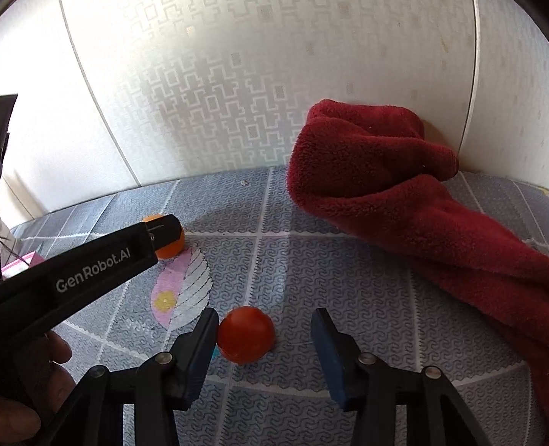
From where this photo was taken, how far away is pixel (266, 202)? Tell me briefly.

About 7.8 inches.

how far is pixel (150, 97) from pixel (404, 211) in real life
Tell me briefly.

About 9.3 inches apart.

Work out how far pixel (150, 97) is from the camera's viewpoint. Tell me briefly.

It's about 7.3 inches away.

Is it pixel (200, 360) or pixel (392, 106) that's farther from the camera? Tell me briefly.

Looks like pixel (392, 106).

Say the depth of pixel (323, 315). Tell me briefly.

It's 3.9 inches away.

